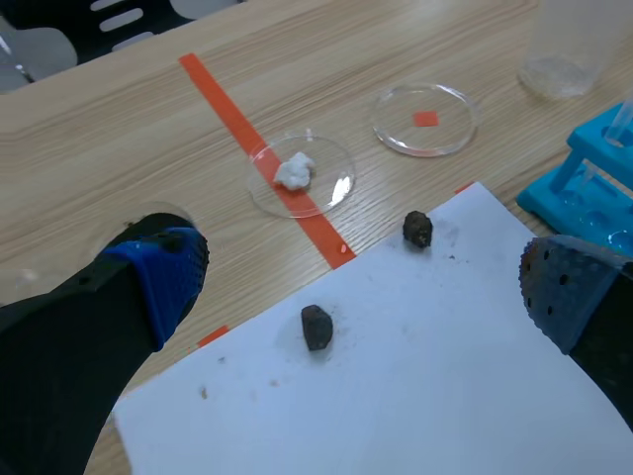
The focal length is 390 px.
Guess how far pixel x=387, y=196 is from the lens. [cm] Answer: 30.9 centimeters
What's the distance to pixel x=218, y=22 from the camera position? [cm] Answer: 47.0 centimeters
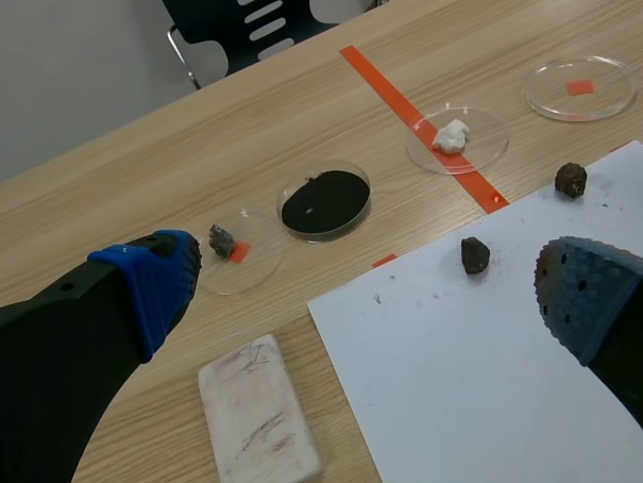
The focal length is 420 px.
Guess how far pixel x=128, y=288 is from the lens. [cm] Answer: 8.8 centimeters
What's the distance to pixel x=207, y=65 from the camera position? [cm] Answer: 113.6 centimeters
